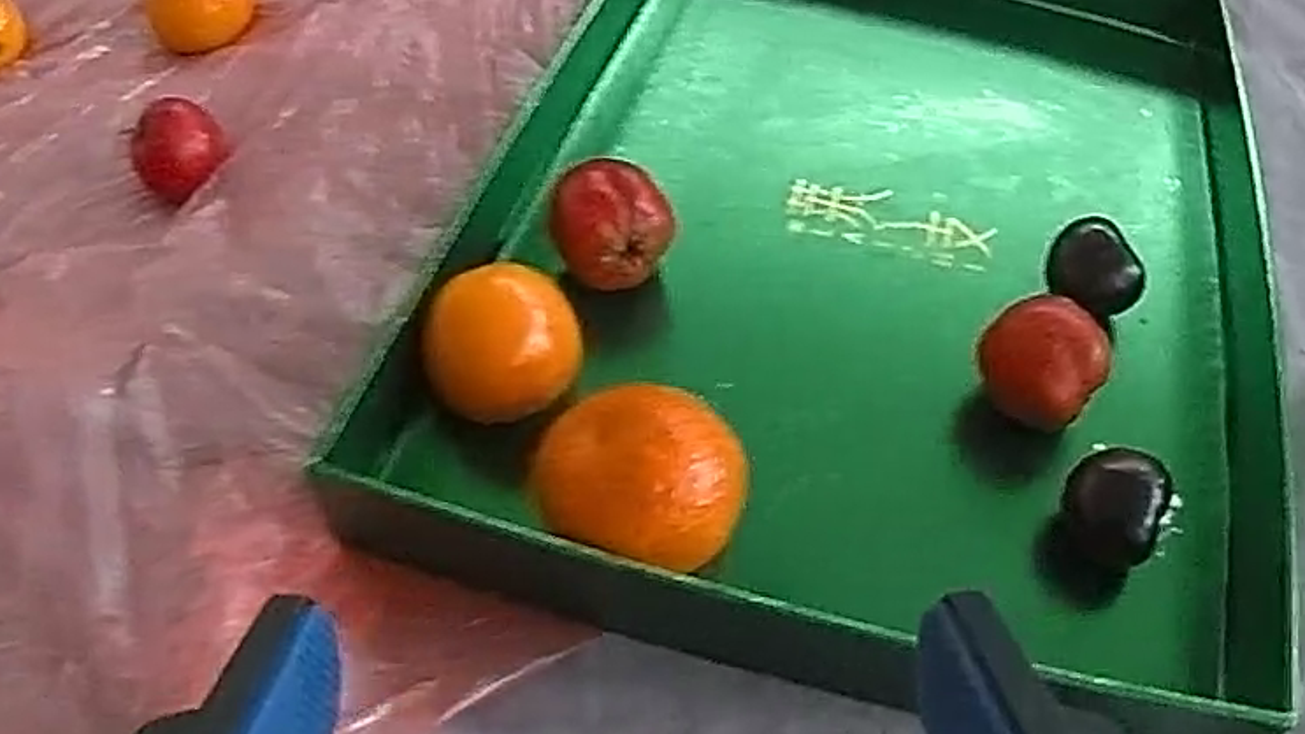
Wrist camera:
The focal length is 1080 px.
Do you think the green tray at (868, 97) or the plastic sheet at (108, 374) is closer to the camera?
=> the plastic sheet
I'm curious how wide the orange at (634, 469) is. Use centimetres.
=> 4.5 cm
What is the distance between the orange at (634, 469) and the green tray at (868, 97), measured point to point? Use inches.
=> 7.4 in
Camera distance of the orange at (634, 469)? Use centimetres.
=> 22.1 cm
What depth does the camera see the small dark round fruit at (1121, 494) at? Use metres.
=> 0.231 m
